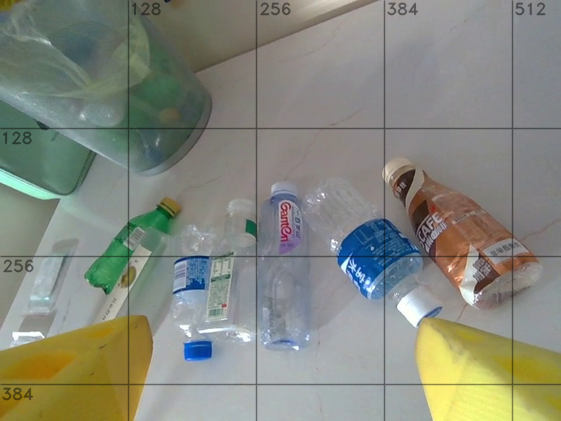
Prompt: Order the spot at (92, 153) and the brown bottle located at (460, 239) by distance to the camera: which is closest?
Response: the brown bottle located at (460, 239)

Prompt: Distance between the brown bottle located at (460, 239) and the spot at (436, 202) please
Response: roughly 4.3 centimetres

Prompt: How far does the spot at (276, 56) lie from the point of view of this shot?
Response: roughly 60.2 centimetres

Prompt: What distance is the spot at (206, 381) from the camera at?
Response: roughly 38.5 centimetres

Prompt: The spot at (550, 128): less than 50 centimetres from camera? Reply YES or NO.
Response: YES

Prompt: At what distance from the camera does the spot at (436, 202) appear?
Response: roughly 29.4 centimetres

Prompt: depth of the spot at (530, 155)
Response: roughly 32.0 centimetres

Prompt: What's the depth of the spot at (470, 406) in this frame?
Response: roughly 6.9 centimetres

